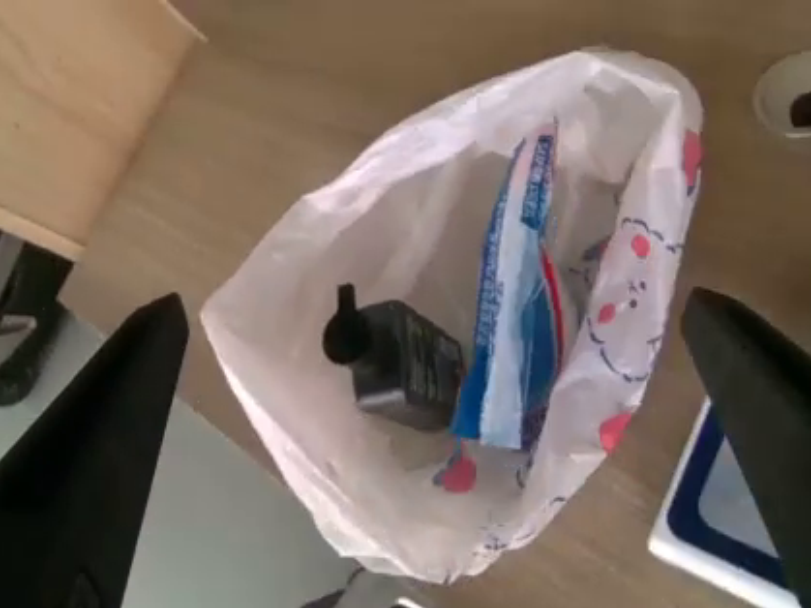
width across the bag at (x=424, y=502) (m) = 0.29
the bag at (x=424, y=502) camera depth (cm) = 39
